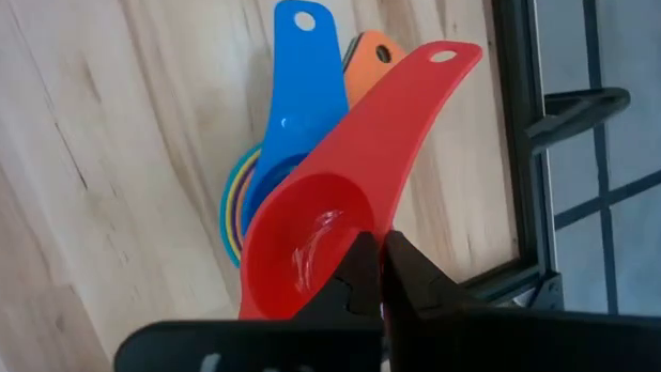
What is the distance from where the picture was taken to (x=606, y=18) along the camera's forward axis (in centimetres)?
131.2

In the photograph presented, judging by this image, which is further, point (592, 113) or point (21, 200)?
point (592, 113)

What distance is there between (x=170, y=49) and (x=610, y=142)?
6.074 ft

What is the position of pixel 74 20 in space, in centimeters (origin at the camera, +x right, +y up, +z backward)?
(-13.0, 8.4, -17.5)

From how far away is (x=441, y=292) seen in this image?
0.066m

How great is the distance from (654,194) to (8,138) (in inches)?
89.94

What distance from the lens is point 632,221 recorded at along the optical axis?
1.622 metres

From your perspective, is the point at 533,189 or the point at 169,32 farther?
the point at 533,189

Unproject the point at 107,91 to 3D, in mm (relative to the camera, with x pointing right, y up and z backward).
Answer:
(-118, 50, -183)

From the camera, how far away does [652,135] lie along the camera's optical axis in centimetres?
157.1

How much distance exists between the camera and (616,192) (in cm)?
154.7

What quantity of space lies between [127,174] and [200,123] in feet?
0.159

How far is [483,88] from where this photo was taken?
25.5 cm

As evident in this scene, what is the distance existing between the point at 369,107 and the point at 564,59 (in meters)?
1.500

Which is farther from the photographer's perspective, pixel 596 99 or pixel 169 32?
pixel 596 99

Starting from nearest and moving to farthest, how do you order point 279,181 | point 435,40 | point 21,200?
point 279,181, point 21,200, point 435,40

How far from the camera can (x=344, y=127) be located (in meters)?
0.125

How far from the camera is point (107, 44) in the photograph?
0.181m

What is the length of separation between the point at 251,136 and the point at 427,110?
0.411 ft

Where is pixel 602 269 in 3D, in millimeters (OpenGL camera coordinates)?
(1291, -398, -1594)

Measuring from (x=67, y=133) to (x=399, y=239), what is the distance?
0.598 ft

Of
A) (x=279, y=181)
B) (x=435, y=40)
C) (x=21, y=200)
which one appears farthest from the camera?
(x=435, y=40)

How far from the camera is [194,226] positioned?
8.05 inches
